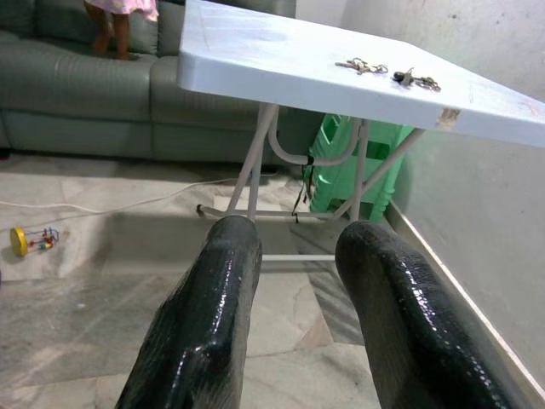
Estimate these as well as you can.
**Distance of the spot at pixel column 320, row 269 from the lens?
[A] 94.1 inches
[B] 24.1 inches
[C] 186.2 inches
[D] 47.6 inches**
D

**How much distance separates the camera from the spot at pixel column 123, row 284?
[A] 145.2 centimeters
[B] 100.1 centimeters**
B

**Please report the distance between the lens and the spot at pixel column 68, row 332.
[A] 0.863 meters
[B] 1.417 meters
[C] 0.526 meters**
A

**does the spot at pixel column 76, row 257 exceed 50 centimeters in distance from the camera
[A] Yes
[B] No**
A

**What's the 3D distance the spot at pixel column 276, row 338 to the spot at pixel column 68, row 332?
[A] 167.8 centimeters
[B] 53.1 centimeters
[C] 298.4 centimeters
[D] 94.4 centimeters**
B

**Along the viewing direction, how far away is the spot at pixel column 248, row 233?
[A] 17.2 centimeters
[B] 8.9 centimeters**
B

